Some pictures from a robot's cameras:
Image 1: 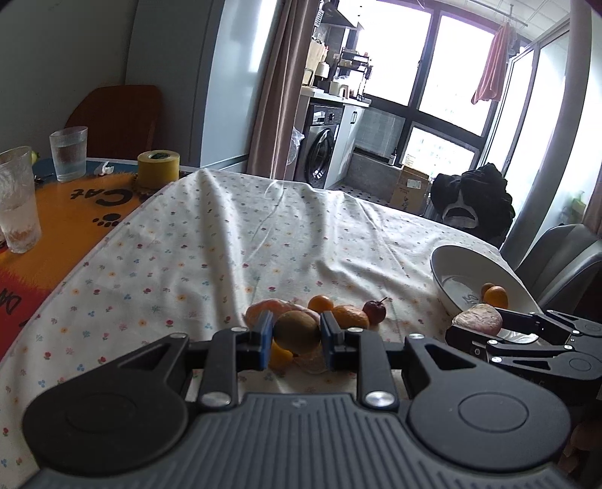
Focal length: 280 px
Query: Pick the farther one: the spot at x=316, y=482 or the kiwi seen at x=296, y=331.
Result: the kiwi seen at x=296, y=331
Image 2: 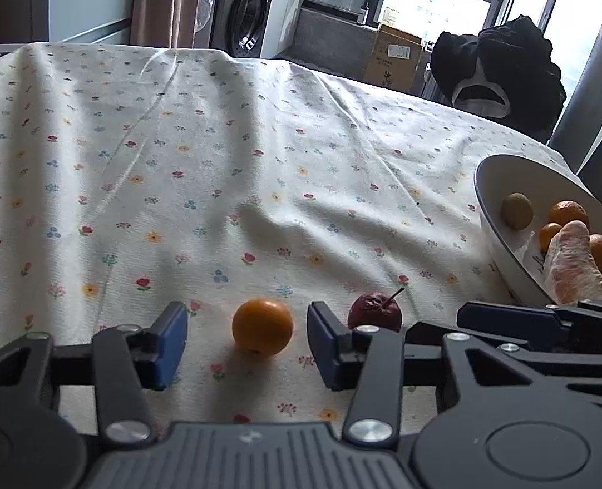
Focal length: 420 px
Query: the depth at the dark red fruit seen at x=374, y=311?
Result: 18.4 centimetres
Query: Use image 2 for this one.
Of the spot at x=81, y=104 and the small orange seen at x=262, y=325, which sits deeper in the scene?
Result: the spot at x=81, y=104
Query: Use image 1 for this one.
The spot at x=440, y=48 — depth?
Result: 189.2 centimetres
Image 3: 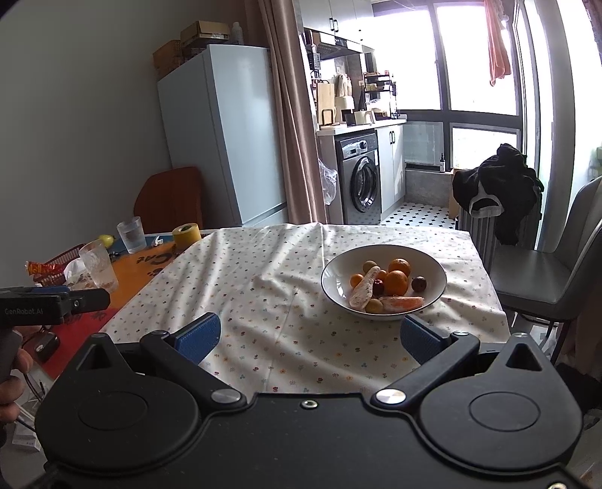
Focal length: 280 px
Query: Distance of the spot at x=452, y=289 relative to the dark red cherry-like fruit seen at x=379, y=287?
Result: 13.1 centimetres
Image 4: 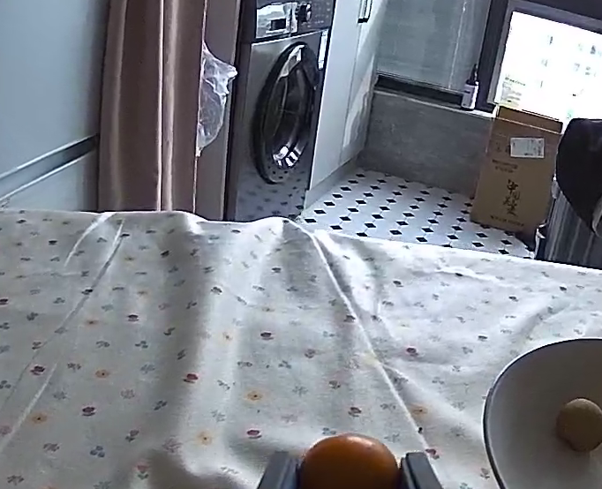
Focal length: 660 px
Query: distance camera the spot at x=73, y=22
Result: 101.6 centimetres
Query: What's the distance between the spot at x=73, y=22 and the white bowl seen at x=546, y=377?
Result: 97.0 centimetres
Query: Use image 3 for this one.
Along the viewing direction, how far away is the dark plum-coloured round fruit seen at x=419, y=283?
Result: 42.7 centimetres
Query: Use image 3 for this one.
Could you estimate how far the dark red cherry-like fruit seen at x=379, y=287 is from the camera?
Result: 43.9 centimetres
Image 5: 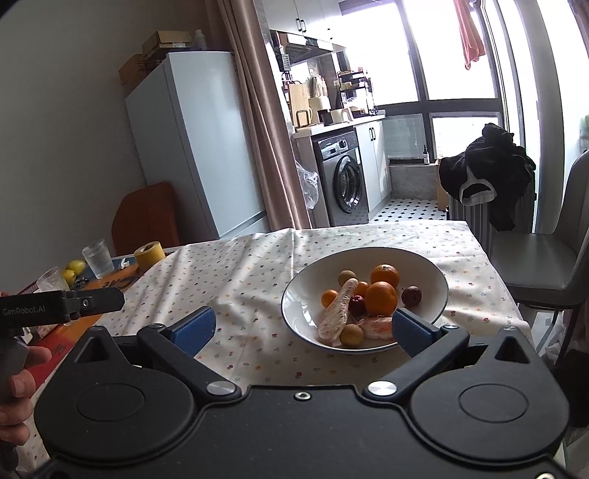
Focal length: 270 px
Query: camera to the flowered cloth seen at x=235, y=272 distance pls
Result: 49.1 centimetres
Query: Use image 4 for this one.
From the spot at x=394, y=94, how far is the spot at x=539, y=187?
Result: 76.8 centimetres
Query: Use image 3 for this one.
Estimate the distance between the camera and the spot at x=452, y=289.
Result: 42.9 centimetres
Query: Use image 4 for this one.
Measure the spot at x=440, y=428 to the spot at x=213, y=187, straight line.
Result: 140.6 centimetres
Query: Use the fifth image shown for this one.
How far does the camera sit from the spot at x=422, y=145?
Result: 247.9 centimetres
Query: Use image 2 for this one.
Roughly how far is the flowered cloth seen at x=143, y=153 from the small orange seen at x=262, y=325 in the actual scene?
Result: 15.5 centimetres
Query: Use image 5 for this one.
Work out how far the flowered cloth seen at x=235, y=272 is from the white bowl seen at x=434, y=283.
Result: 33.9 centimetres
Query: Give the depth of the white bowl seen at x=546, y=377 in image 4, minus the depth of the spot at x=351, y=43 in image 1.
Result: -194.7 centimetres
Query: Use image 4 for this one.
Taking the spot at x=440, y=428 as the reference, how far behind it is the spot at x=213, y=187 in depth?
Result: 135.3 centimetres
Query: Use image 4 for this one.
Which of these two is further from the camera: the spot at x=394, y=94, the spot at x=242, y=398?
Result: the spot at x=394, y=94
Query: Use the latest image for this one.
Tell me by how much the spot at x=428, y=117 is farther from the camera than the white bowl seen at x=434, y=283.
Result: 197.5 centimetres
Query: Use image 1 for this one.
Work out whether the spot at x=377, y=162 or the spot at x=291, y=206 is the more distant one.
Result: the spot at x=377, y=162
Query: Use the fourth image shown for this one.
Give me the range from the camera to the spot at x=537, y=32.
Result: 255.3 centimetres
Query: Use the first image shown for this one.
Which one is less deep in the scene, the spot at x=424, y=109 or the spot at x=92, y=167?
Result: the spot at x=92, y=167
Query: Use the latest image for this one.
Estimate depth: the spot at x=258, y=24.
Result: 108.3 centimetres
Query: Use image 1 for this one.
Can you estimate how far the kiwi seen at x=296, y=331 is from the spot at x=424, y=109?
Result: 286.6 centimetres
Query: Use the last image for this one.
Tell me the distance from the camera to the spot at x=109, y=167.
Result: 114.4 centimetres
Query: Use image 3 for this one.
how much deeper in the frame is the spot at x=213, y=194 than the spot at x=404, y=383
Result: 122.3 centimetres
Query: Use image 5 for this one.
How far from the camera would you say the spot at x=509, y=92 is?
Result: 148.2 centimetres
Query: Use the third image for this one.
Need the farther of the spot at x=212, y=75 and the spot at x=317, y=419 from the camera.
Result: the spot at x=212, y=75
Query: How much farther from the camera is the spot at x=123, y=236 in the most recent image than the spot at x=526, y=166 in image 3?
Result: 21.1 centimetres
